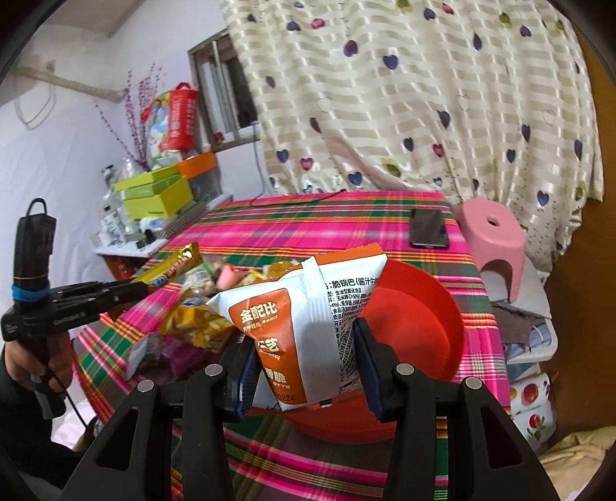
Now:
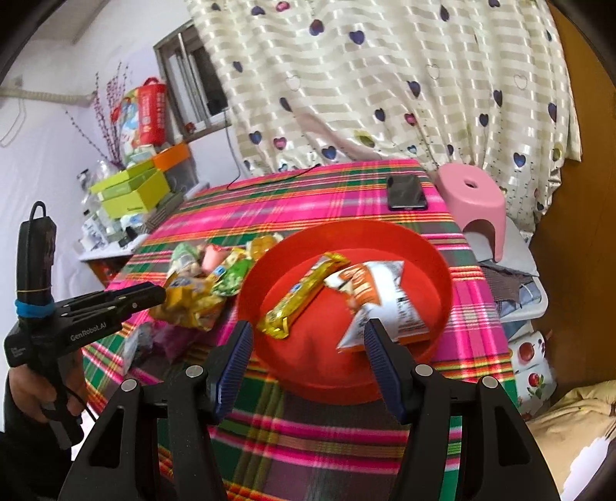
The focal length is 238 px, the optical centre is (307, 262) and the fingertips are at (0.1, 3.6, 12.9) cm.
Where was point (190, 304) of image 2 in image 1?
[202, 325]
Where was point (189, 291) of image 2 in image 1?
[202, 312]
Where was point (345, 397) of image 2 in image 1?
[342, 438]
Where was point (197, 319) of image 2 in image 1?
[207, 341]
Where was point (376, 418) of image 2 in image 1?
[373, 460]
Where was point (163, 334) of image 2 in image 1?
[171, 349]
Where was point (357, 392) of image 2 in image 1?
[356, 433]
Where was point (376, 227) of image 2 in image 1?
[395, 267]
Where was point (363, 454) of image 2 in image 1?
[357, 492]
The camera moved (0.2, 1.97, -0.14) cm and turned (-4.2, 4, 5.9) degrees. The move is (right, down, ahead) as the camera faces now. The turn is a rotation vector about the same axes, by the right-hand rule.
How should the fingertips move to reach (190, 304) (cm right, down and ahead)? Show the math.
In image 1: (202, 325)
Lens distortion: too large to triangulate
Estimated depth ≈ 25.1 cm
Right of the camera ≈ -13.6 cm
Down from the camera ≈ 5.0 cm
From the fingertips = (right, down, depth) - fingertips = (-13.6, 5.0, 25.1) - (0.1, 3.6, 12.9) = (-13.7, 1.4, 12.2) cm
Would closing now pinch that exact spot? no
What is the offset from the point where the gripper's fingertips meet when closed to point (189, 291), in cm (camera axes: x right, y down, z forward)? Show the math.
In image 1: (202, 312)
Lens distortion: too large to triangulate
Estimated depth ≈ 25.5 cm
Right of the camera ≈ -13.9 cm
Down from the camera ≈ 3.5 cm
From the fingertips = (right, down, depth) - fingertips = (-13.9, 3.5, 25.5) - (0.1, 3.6, 12.9) = (-14.0, -0.1, 12.6) cm
Would closing now pinch that exact spot? no
